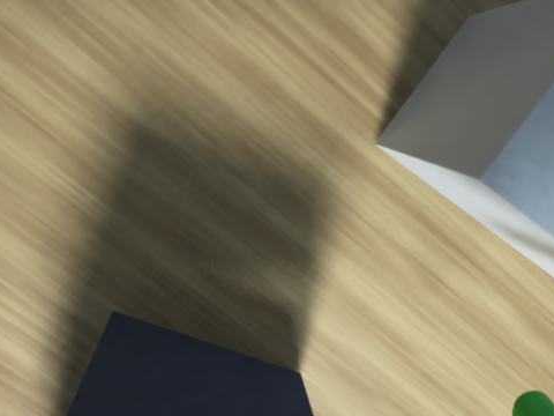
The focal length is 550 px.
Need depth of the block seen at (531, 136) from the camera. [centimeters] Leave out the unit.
7.9
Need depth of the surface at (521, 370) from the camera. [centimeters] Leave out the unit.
14.6
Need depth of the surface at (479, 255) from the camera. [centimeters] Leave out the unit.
13.8
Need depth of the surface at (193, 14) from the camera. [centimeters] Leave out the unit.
11.8
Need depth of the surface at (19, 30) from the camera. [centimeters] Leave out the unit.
11.4
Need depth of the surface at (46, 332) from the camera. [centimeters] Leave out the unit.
12.9
